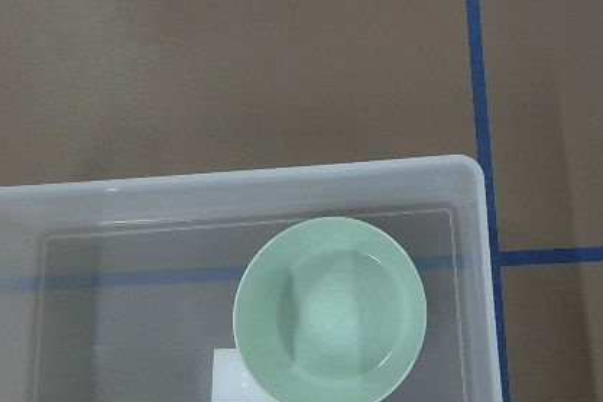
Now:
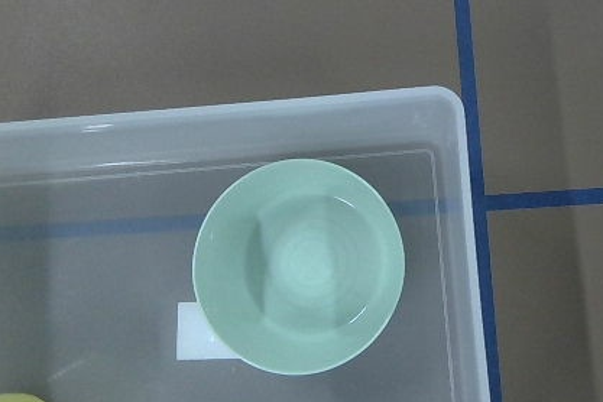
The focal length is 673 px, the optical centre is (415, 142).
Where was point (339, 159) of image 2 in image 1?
[367, 217]
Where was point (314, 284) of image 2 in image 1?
[341, 333]
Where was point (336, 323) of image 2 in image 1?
[361, 370]
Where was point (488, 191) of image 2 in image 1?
[501, 248]
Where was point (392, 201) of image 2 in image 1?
[415, 256]
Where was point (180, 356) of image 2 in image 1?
[214, 399]
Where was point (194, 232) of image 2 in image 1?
[232, 282]
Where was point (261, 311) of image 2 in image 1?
[291, 358]
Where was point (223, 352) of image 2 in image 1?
[256, 396]
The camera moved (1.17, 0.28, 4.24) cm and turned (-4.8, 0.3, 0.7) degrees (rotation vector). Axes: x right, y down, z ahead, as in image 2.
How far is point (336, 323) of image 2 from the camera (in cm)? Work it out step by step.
Match in image 1: (361, 370)
Lens distortion: small
Without the rotation = (361, 370) rotated by (4.8, -0.3, -0.7) degrees = (361, 309)
Parallax in x = 361 - 336 = 25 px
Pixels from centre = 361 - 415 = -54 px
Depth = (focal length × move right - pixels from centre × move ahead) / parallax = (673 × 1.17 - (-54) × 4.24) / 25 = (787.41 - (-228.96)) / 25 = 1016.37 / 25 = 40.7 cm
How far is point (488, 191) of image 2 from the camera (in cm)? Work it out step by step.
Match in image 1: (501, 248)
Lens distortion: small
Without the rotation = (501, 248) rotated by (4.8, -0.3, -0.7) degrees = (498, 190)
Parallax in x = 498 - 488 = 10 px
Pixels from centre = 498 - 415 = 83 px
Depth = (focal length × move right - pixels from centre × move ahead) / parallax = (673 × 1.17 - 83 × 4.24) / 10 = (787.41 - 351.92) / 10 = 435.49 / 10 = 43.5 cm
